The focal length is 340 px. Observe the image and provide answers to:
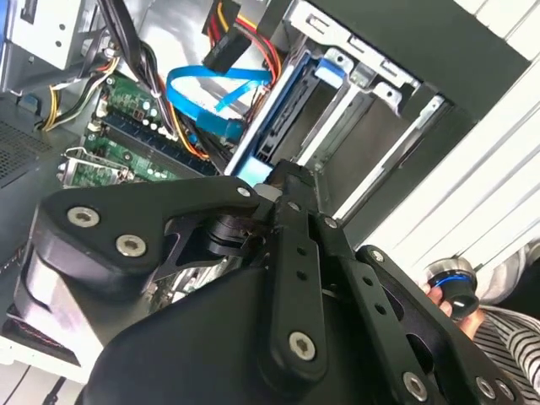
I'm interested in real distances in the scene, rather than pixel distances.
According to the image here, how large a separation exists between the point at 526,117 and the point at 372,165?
0.250 metres

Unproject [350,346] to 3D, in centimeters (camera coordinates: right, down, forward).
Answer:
(1.9, 3.4, 7.8)

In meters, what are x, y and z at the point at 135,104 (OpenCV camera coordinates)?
(-0.140, -0.102, 0.352)

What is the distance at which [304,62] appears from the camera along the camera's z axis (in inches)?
7.91

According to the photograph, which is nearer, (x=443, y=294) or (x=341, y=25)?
(x=341, y=25)

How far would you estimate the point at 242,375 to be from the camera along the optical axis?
60 millimetres

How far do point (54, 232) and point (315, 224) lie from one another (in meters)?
0.083

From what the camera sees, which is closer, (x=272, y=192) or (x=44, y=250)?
(x=44, y=250)

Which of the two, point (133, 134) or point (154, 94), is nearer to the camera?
point (154, 94)

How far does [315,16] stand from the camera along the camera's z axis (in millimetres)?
168

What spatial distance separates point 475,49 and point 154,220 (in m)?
0.178

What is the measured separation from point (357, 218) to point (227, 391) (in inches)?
7.02

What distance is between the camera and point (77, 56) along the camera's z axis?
266mm

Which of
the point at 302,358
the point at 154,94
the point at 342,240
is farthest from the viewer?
the point at 154,94

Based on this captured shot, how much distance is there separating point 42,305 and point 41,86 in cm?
22.5

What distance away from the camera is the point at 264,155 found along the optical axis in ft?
0.743

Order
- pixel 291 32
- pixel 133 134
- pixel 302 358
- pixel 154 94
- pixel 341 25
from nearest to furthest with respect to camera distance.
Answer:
pixel 302 358 < pixel 341 25 < pixel 154 94 < pixel 291 32 < pixel 133 134

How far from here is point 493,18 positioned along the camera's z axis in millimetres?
313

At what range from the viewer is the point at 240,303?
0.075 metres

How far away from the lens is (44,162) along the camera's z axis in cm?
33.1

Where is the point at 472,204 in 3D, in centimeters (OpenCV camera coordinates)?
(25.1, 0.5, 40.7)

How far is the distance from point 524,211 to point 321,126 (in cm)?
34.5

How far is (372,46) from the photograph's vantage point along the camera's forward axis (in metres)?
0.173
